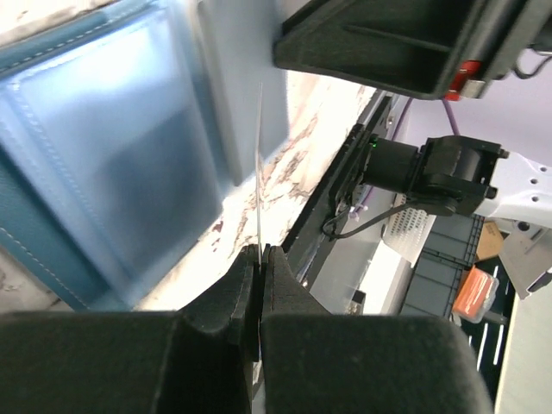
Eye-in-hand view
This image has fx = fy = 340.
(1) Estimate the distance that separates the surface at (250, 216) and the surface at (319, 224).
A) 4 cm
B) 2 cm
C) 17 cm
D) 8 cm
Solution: C
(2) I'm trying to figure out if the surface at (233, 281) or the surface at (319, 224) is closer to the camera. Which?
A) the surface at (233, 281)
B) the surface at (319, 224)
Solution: A
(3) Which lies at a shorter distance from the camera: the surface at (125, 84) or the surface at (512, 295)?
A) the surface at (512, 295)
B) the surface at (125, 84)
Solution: B
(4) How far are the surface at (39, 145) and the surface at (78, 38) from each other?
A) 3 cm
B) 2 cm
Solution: A
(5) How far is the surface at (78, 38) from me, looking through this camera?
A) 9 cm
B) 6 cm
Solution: A
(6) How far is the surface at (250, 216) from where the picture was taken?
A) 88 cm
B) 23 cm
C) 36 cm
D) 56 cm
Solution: B
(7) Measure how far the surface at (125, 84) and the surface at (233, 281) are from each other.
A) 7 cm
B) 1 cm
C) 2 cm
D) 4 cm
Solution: A
